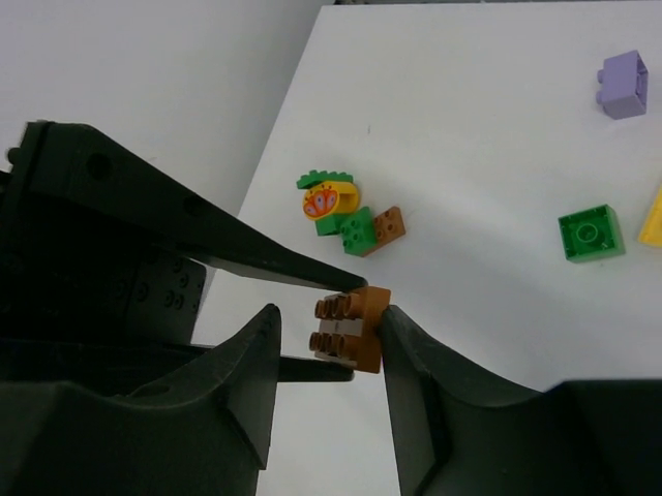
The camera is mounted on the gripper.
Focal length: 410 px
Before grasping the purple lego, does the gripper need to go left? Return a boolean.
False
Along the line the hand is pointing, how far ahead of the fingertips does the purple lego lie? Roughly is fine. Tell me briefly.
Close to 18 cm.
